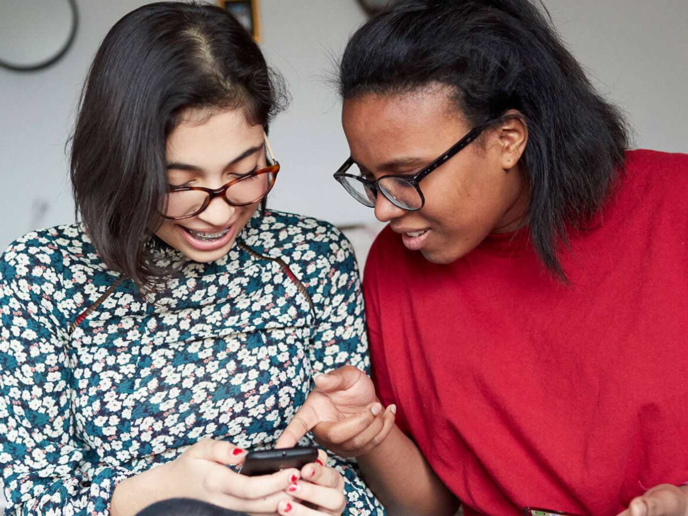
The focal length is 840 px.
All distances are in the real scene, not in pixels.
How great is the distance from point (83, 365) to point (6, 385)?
12cm

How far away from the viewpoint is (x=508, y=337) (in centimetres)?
129

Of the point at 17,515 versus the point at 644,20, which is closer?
the point at 17,515

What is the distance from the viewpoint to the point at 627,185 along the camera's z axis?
1.30 meters

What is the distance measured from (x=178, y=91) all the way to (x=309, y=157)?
1639 millimetres

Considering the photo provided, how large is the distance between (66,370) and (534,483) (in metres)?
0.72

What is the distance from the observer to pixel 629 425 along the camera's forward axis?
3.92 feet

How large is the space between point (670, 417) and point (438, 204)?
17.0 inches

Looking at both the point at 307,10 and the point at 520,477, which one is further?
the point at 307,10

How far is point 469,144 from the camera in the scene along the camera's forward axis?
120 centimetres

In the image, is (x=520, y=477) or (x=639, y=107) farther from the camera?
(x=639, y=107)

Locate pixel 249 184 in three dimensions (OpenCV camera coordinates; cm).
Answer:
(-13, -10, 119)

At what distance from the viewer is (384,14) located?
1.27m

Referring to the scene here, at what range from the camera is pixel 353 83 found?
1260 mm

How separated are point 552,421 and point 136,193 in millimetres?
682

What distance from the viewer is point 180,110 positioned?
1.14m

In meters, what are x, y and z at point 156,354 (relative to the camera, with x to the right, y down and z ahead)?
(-0.29, 0.15, 1.27)

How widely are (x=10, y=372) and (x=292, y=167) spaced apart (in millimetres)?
1667

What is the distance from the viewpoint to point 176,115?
3.74 ft

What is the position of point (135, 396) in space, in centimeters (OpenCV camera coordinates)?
(-31, 21, 124)

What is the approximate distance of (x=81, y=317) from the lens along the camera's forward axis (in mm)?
1267
